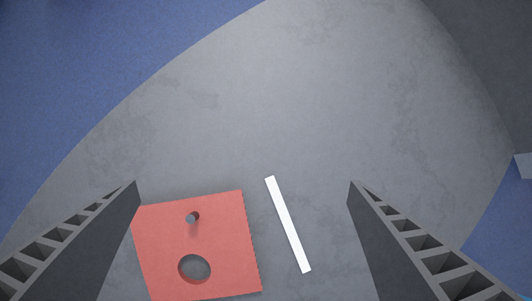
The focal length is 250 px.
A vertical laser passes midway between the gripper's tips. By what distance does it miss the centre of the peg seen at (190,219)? ~0.074 metres
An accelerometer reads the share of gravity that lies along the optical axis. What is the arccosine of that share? ~7°
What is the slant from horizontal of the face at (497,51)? ~90°
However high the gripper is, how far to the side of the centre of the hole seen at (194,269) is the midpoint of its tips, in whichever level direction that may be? ~0.131 metres
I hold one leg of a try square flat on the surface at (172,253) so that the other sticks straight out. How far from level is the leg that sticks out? ~90°
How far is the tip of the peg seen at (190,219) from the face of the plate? ~0.026 metres
